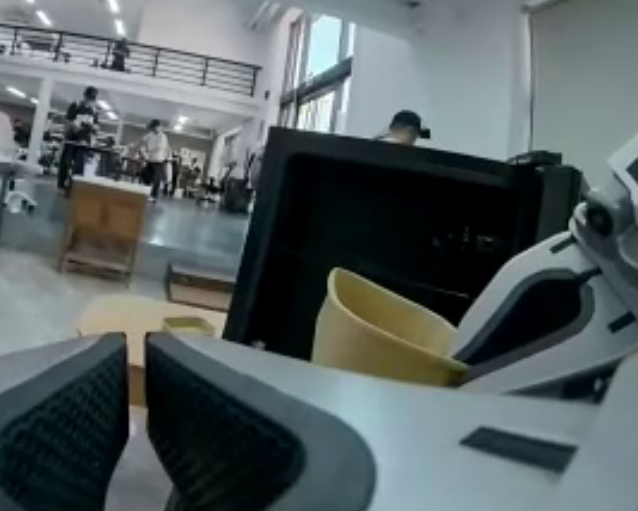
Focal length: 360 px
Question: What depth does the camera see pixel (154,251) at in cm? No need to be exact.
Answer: The depth of pixel (154,251) is 294 cm.

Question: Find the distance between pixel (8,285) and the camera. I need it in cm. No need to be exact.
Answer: The distance between the camera and pixel (8,285) comes out to 169 cm.

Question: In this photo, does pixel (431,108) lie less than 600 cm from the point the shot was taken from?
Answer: Yes

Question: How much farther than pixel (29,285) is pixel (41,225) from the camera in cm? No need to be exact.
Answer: The depth offset of pixel (41,225) relative to pixel (29,285) is 53 cm.

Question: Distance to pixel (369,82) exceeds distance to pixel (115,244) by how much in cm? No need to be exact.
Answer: Pixel (369,82) is farther from the camera than pixel (115,244) by 129 cm.

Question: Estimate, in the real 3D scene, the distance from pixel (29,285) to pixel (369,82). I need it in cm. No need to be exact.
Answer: The straight-line distance between pixel (29,285) and pixel (369,82) is 373 cm.

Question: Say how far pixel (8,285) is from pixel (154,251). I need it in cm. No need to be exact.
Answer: Between pixel (8,285) and pixel (154,251), the distance is 136 cm.

